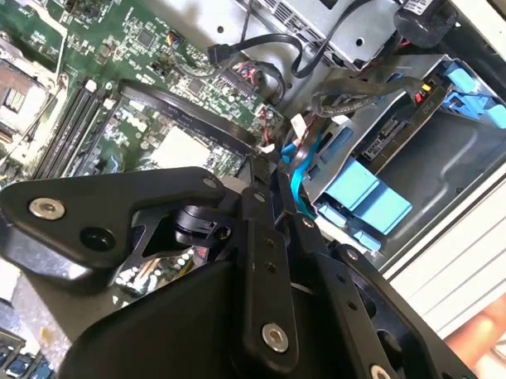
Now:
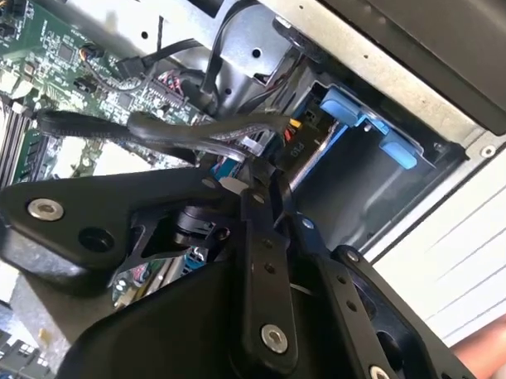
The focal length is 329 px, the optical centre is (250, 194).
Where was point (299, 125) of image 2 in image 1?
[429, 89]
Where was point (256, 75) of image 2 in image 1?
[356, 61]
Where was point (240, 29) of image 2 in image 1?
[350, 21]
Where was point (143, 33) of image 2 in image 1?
[219, 28]
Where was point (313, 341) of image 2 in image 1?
on the gripper
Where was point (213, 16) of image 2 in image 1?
[330, 7]
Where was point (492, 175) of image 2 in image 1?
hidden
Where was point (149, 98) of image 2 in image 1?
[219, 86]
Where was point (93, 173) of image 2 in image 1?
[152, 155]
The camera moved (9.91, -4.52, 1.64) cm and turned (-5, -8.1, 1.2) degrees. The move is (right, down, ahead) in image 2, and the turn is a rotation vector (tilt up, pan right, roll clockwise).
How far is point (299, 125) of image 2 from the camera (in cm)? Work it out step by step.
Match in image 1: (429, 89)
Lens distortion: small
Corrected for the turn = (429, 89) rotated by (5, 8.1, -1.2) degrees = (500, 39)
Shift in x = 500 - 299 = 201 px
Pixels from centre = 500 - 250 = 250 px
Depth = (focal length * move right - pixels from centre * move ahead) / shift = (329 * 9.91 - 250 * 1.64) / 201 = (3260.39 - 410) / 201 = 2850.39 / 201 = 14.2 cm
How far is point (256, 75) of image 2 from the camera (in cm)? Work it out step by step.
Match in image 1: (356, 61)
Lens distortion: small
Corrected for the turn = (356, 61) rotated by (5, 8.1, -1.2) degrees = (413, 14)
Shift in x = 413 - 256 = 157 px
Pixels from centre = 413 - 250 = 163 px
Depth = (focal length * move right - pixels from centre * move ahead) / shift = (329 * 9.91 - 163 * 1.64) / 157 = (3260.39 - 267.32) / 157 = 2993.07 / 157 = 19.1 cm
